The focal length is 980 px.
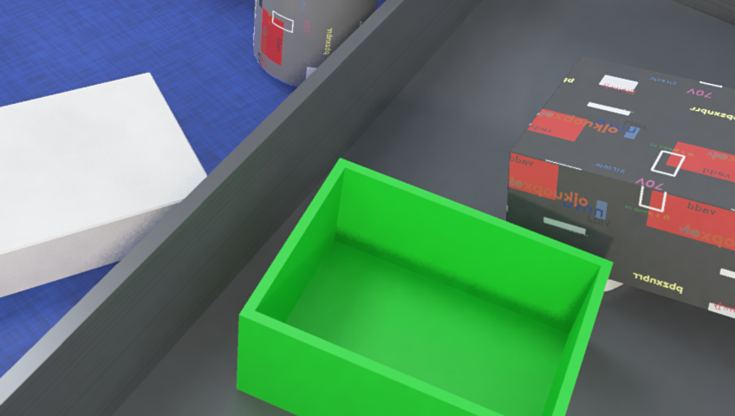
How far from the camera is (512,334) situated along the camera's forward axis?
1.428ft

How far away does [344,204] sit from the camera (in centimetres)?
43.9

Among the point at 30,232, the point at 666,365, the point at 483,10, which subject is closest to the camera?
the point at 30,232

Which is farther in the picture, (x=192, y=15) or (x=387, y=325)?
(x=192, y=15)

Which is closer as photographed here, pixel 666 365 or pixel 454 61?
pixel 666 365

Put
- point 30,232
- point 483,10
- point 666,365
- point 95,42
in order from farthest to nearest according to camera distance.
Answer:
point 483,10 → point 95,42 → point 666,365 → point 30,232

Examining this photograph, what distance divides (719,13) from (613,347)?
283mm

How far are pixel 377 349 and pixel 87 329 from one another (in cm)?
13.2

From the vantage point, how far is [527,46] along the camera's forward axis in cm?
58.1

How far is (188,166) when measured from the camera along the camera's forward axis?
17.59 inches

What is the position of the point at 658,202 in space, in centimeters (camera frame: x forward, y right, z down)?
(40.7, 12.1, -0.2)

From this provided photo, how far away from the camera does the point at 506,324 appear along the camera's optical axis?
0.44m

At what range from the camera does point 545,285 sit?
424 mm

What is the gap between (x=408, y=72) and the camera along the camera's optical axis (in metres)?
0.54

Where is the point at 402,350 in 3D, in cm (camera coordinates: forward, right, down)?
(42.3, 1.5, 6.1)

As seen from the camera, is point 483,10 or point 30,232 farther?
point 483,10

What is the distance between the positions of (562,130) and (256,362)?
0.566 feet

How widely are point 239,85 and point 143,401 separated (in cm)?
19.9

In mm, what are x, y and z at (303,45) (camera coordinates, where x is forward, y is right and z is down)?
(508, -33, -84)

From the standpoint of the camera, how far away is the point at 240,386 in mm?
401

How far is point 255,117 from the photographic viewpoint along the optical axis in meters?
0.52

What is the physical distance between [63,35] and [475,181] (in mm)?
241

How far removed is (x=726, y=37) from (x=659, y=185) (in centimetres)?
24.9
